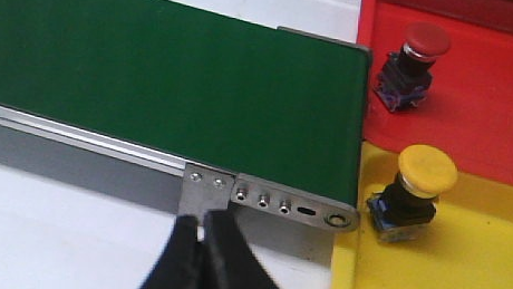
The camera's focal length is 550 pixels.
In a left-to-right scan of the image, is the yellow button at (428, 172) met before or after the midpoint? after
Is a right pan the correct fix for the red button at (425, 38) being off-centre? yes
